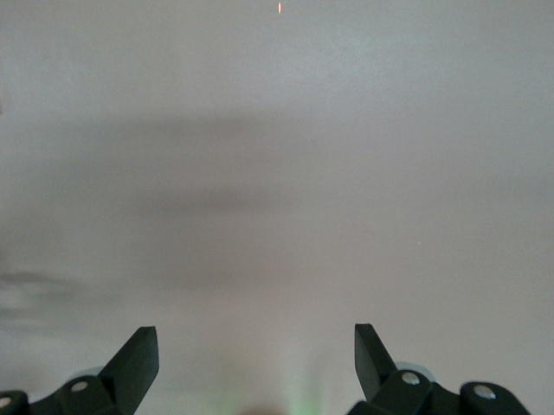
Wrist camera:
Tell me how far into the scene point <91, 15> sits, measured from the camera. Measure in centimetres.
About 45 cm from the camera.
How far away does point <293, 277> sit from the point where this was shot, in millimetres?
Somewhere near 582 mm.
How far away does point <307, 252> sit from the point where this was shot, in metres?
0.57 m or so.
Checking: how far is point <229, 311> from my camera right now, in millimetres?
It's about 606 mm away.
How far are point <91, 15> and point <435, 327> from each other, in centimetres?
Just about 75 cm.
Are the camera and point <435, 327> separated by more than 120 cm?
no
